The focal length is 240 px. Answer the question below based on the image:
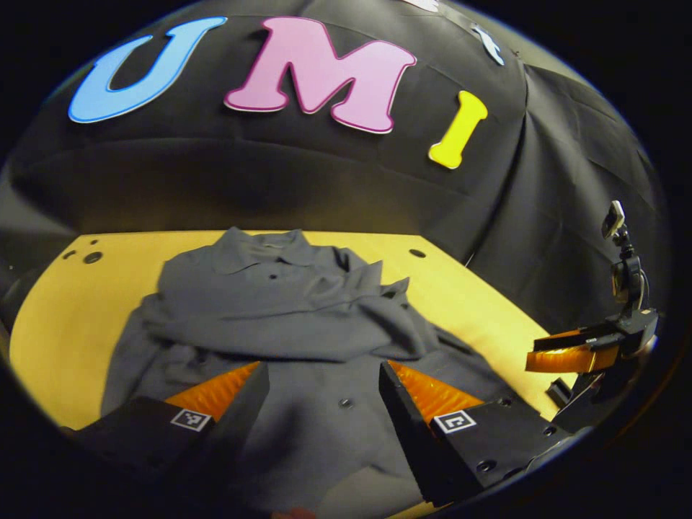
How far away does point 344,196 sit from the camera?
55.9 centimetres

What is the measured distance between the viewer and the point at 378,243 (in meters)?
0.673

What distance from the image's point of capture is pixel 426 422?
0.063 meters

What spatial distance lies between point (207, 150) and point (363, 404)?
20.66 inches

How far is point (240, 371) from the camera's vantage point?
0.104 meters

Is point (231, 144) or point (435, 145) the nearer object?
point (231, 144)

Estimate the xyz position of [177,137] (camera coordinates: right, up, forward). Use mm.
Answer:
(-307, 268, 287)

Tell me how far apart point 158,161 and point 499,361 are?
0.848 meters

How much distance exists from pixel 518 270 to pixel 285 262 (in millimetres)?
832

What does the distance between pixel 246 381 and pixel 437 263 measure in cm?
72.7

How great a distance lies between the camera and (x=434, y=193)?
0.693 meters

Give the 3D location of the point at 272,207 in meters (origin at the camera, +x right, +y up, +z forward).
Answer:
(-0.172, 0.139, 0.510)

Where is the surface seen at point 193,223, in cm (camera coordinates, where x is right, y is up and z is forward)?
(-35.1, 10.0, 44.5)

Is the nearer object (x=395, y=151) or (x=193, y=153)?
(x=193, y=153)

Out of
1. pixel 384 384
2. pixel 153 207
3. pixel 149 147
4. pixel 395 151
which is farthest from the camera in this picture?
pixel 395 151

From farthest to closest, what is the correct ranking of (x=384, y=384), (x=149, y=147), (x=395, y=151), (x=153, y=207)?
(x=395, y=151) > (x=153, y=207) > (x=149, y=147) > (x=384, y=384)

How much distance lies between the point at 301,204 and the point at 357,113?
0.278 m

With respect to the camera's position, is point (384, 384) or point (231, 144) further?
point (231, 144)

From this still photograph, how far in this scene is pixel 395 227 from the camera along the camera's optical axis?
2.408 ft

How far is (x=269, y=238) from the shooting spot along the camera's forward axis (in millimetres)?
491

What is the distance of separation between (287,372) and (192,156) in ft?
1.491

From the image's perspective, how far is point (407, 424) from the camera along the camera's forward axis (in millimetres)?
69

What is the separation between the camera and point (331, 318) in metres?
0.285
